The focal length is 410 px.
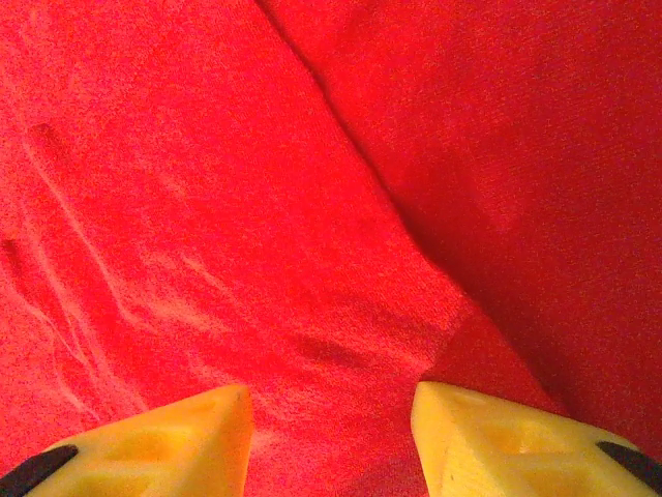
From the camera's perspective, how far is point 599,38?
6.5 cm

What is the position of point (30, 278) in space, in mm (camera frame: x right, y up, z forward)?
(-129, -12, 171)

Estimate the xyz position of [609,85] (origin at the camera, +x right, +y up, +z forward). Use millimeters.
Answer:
(45, 27, 65)

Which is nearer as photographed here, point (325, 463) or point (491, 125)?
point (491, 125)

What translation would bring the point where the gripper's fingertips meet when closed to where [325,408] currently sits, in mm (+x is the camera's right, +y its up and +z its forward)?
(-3, -4, 7)

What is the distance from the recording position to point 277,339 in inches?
4.18

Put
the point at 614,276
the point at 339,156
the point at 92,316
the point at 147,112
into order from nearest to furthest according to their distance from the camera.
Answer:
the point at 614,276
the point at 339,156
the point at 147,112
the point at 92,316

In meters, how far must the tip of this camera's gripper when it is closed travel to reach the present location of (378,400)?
0.010

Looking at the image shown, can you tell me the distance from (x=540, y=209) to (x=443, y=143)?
0.022m

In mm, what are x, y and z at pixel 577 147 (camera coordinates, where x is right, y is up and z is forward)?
(42, 18, 69)

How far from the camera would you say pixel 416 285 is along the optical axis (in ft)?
0.290

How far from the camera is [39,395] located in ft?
0.619

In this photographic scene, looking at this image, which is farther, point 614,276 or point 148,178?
point 148,178

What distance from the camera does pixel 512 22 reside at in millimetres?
71

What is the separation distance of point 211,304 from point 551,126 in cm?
9.4

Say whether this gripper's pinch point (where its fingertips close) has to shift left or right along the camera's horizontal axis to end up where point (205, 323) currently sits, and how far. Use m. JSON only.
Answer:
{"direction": "left", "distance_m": 0.039}

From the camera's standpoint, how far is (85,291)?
0.486ft

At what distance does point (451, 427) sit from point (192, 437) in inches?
1.77

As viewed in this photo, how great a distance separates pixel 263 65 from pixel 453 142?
0.050 metres

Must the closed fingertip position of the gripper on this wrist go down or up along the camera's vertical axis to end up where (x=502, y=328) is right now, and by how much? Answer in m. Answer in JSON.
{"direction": "up", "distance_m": 0.019}

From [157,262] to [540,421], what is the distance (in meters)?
0.110

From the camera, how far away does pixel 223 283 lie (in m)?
0.114

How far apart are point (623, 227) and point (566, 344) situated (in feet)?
0.078

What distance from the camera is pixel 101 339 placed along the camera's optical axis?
145mm

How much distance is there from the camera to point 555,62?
0.224ft

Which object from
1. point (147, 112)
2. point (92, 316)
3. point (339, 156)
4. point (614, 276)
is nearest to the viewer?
point (614, 276)
